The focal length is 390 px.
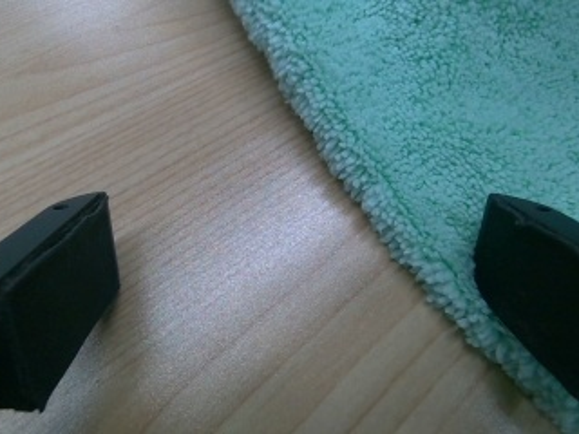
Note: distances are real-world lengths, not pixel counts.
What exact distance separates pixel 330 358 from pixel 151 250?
5.1 cm

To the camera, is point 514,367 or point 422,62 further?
point 422,62

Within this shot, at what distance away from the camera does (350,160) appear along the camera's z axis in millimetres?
100

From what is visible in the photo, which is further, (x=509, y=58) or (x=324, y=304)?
(x=509, y=58)

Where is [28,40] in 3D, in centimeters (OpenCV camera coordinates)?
(-8.6, -5.8, 12.3)

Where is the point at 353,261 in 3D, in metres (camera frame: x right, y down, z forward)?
(0.016, 0.011, 0.100)

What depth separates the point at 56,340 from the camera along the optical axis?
0.064 m

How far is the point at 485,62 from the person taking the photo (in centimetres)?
12.3

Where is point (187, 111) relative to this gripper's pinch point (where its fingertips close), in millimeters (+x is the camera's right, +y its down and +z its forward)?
(-35, -38, 3)

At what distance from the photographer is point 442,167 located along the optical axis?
10.3 centimetres

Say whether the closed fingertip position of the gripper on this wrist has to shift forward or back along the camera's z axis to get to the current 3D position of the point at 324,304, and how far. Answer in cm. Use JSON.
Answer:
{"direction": "back", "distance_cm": 1.8}

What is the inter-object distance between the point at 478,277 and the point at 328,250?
0.114 ft

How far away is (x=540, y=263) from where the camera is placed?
0.074m

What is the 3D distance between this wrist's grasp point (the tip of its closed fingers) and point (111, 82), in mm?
77

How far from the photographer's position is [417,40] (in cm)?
12.4

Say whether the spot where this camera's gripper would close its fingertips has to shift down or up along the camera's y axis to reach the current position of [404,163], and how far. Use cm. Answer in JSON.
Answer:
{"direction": "up", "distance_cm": 2.0}

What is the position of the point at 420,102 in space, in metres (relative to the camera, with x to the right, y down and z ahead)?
(0.037, -0.032, 0.112)

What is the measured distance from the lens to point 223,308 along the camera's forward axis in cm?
9.3

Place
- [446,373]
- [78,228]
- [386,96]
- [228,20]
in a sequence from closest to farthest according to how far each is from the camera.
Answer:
[78,228]
[446,373]
[386,96]
[228,20]

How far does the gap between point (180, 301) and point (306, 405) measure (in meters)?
0.037

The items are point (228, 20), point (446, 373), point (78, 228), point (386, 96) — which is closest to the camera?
point (78, 228)

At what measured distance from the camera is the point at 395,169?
0.101m

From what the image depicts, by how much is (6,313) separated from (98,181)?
57 mm

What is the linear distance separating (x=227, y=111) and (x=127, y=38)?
45mm

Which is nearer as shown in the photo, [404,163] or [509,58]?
[404,163]

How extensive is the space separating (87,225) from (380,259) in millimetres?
67

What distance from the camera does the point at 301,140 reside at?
0.363 ft
